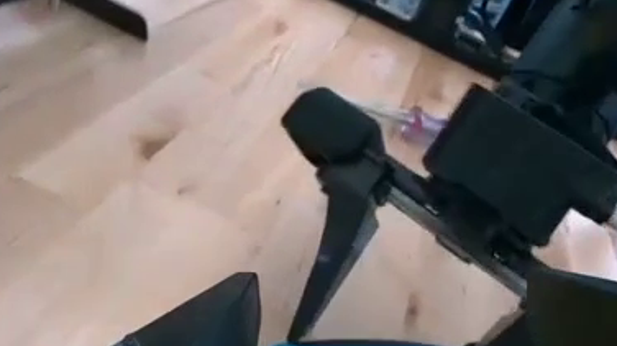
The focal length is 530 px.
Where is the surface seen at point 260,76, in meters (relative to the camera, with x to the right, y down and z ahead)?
(-0.040, -0.082, 0.466)

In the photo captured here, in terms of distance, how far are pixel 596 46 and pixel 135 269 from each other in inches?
8.91

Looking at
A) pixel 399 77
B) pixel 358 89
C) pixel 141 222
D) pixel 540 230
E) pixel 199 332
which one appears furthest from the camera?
pixel 399 77

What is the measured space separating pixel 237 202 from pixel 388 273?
0.10m

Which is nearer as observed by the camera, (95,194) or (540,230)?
(540,230)

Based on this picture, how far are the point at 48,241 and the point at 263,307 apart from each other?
0.350 ft

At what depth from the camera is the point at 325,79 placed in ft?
1.66

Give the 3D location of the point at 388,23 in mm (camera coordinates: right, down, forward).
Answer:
(104, -192, 691)

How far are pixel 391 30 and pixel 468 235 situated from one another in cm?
52.0

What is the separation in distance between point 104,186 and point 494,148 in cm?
21.8

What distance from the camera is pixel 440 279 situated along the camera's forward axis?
33.4 centimetres

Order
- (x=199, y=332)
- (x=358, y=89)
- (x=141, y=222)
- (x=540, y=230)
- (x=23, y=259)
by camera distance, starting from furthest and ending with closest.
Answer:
(x=358, y=89), (x=141, y=222), (x=23, y=259), (x=540, y=230), (x=199, y=332)

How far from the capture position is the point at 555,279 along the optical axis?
91 millimetres

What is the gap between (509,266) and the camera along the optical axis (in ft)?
0.72

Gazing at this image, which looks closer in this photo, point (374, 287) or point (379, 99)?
point (374, 287)

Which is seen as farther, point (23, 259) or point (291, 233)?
point (291, 233)

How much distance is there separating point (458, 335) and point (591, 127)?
0.15 m

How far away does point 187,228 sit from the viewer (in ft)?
0.97

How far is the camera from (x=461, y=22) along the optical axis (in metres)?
0.69

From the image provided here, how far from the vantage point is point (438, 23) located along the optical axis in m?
0.68

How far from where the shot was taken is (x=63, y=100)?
0.35m

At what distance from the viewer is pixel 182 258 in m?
0.28

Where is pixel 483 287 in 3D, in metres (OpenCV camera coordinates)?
(0.116, 0.076, 0.342)
